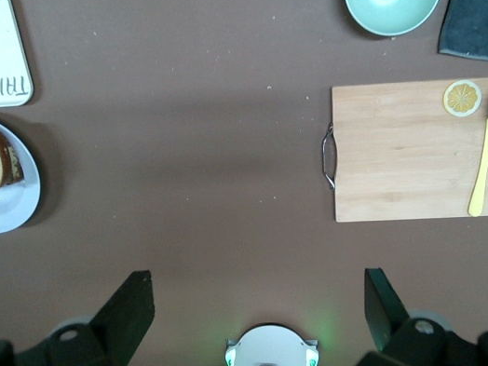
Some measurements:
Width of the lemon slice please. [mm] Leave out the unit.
59
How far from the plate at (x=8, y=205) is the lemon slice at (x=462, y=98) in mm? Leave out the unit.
797
